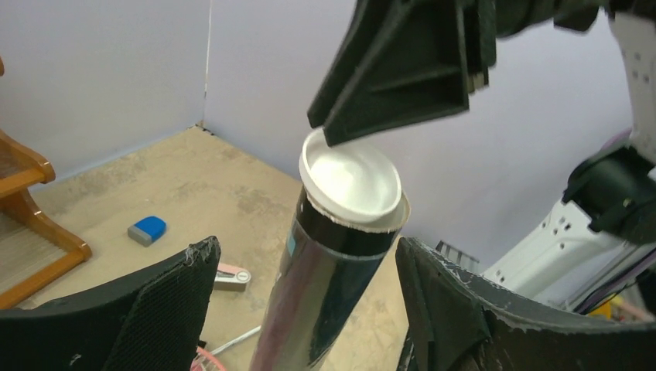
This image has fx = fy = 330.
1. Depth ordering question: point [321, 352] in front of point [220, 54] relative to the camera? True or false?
True.
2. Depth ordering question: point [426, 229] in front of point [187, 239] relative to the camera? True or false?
False.
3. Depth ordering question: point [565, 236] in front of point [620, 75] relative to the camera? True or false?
True.
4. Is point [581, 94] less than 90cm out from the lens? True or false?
True.
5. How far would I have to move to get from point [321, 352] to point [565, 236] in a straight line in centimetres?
Approximately 31.0cm.
